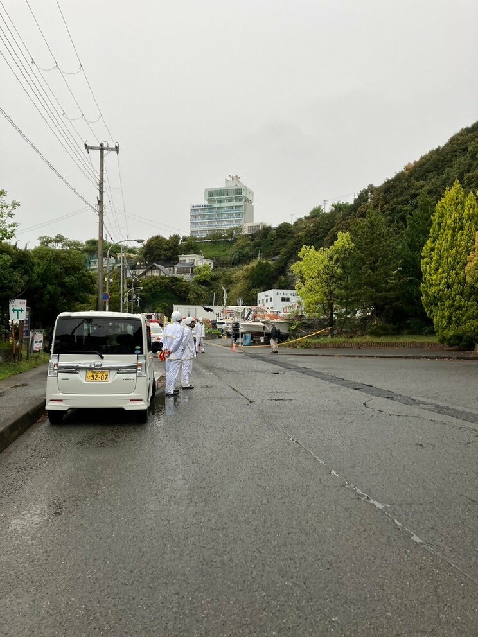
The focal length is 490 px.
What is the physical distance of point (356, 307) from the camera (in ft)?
98.1

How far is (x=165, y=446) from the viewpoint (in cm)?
641

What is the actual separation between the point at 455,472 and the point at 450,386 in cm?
771

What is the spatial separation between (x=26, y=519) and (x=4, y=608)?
4.48ft

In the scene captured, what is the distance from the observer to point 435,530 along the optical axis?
12.4 feet

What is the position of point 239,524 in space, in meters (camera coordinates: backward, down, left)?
(-3.87, 1.64, -0.01)

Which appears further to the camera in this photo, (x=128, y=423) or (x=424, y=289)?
(x=424, y=289)

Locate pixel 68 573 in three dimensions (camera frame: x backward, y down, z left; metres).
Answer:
(-3.12, 1.64, 1.09)

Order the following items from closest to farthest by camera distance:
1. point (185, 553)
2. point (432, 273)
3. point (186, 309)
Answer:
point (185, 553), point (432, 273), point (186, 309)

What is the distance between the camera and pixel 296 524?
3.88 metres

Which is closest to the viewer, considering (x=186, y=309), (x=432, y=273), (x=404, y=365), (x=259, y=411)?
(x=259, y=411)

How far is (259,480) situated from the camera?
196 inches

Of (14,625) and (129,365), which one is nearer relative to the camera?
(14,625)

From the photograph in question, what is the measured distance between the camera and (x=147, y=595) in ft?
9.41

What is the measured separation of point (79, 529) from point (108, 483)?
1.11 metres

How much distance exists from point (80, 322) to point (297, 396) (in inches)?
199

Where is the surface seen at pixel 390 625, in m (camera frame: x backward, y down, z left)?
(-2.59, 1.63, -0.81)

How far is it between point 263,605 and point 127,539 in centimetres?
128

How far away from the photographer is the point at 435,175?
63.3 meters

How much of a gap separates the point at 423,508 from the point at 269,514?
134cm

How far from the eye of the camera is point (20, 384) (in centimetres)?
1157

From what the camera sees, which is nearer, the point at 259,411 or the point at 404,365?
the point at 259,411

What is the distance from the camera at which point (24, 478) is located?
5.16m
